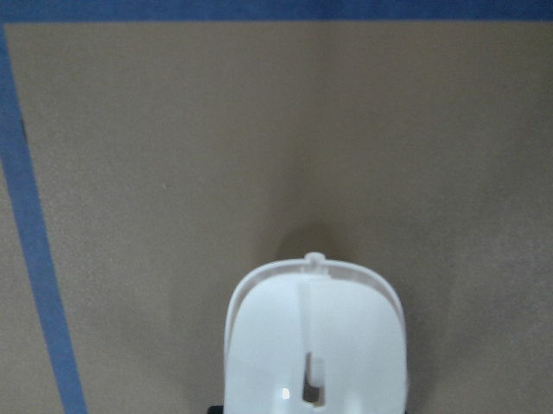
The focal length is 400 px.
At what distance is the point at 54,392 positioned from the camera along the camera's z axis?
0.173 metres

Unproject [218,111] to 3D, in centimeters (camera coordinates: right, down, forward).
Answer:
(-1.9, -3.1, 12.9)

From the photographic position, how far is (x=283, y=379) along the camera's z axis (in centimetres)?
13.3

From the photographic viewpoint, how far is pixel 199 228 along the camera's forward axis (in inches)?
5.69

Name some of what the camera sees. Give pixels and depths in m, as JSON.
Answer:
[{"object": "mouse", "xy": [316, 341], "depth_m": 0.130}]

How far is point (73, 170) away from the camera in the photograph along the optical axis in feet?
0.450

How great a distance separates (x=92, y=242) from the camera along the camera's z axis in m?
0.147

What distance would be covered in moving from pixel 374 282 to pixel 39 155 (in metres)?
0.121

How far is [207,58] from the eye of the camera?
0.122 meters

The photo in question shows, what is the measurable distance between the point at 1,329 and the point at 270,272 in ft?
0.379

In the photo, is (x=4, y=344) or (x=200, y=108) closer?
(x=200, y=108)

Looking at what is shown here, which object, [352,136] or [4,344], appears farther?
[4,344]

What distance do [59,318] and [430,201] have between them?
149 mm

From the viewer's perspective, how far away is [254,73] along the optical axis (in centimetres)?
12.4

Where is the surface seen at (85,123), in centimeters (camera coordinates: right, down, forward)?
(-6.2, -2.8, 13.1)

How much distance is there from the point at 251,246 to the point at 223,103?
0.052m

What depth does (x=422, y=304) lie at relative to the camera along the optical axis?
0.155 metres
